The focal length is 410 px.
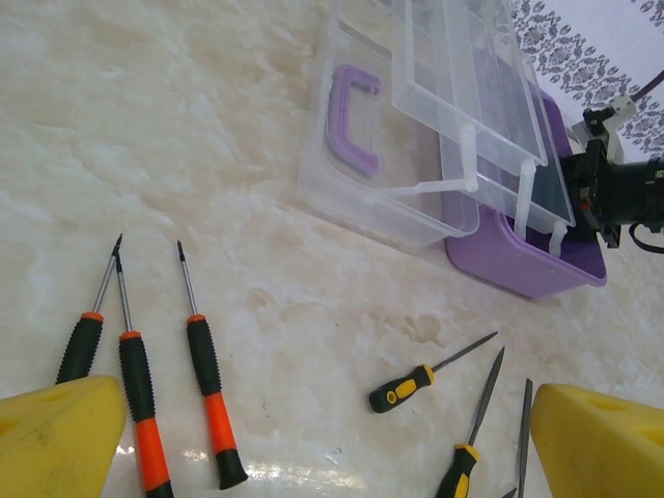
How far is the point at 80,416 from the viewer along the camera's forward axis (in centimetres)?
7.9

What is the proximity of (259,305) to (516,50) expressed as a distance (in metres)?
0.298

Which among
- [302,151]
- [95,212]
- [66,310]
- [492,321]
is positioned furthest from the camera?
[492,321]

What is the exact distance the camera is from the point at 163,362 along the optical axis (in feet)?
0.749

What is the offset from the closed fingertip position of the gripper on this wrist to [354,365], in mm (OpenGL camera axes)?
(20, -46, -197)

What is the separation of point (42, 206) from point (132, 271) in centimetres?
6.0

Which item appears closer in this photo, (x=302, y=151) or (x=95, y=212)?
(x=95, y=212)

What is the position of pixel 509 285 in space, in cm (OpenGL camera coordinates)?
(18.6, -3.4, -40.8)

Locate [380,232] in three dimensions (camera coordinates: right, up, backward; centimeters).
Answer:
(4.8, 1.7, -35.9)

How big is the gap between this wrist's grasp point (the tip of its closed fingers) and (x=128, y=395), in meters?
0.156

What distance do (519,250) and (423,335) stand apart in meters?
0.107

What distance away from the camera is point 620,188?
35.2 cm

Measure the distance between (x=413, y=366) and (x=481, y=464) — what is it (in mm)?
91

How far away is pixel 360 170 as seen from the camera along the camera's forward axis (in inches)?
14.88

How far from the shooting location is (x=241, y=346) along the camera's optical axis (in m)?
0.255

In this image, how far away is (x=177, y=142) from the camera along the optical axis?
292 mm

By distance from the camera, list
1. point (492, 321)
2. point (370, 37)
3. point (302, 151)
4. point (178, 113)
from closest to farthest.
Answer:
point (178, 113)
point (302, 151)
point (492, 321)
point (370, 37)

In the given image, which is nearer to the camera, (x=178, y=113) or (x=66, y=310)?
(x=66, y=310)

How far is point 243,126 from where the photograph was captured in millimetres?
328

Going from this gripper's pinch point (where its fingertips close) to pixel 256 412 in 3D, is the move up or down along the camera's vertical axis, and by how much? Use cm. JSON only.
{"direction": "down", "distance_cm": 6.1}

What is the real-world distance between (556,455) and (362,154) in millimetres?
332

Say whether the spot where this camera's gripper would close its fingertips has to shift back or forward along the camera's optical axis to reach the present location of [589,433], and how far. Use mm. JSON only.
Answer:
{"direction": "back", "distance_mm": 19}

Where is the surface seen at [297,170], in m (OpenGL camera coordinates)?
(-0.023, 0.068, -0.339)

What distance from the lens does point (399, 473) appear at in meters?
0.274

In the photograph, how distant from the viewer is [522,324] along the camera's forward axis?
41.1 centimetres

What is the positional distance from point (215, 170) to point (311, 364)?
0.507 feet

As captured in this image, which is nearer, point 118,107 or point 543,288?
point 118,107
